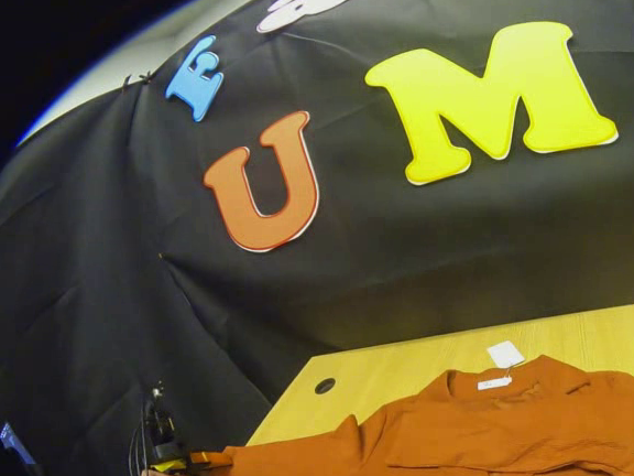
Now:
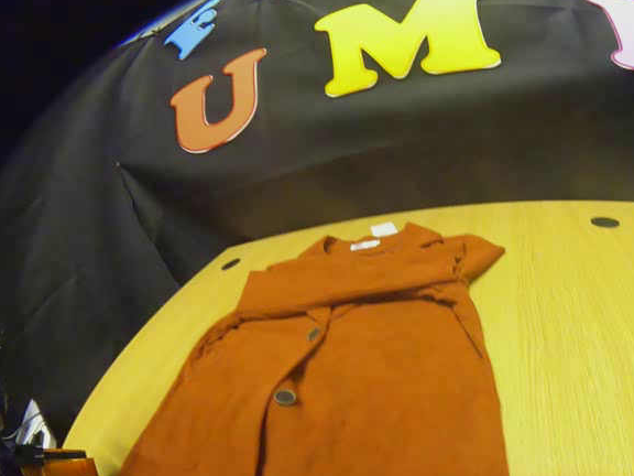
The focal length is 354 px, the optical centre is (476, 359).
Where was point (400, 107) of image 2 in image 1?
[507, 200]
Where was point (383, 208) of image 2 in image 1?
[492, 317]
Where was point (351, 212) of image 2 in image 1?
[454, 320]
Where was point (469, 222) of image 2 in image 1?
[602, 344]
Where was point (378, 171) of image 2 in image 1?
[486, 276]
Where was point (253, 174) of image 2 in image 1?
[334, 279]
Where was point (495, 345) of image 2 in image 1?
out of view
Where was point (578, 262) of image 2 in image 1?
out of view
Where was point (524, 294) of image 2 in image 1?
out of view
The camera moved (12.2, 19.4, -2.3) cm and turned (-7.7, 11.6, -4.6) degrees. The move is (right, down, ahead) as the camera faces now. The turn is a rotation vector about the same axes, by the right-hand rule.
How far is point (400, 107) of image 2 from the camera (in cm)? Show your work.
Match in image 1: (507, 200)
Lens distortion: too large to triangulate
Estimated depth: about 53.3 cm
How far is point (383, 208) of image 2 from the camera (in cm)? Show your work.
Match in image 1: (492, 317)
Lens distortion: too large to triangulate
Estimated depth: about 74.0 cm
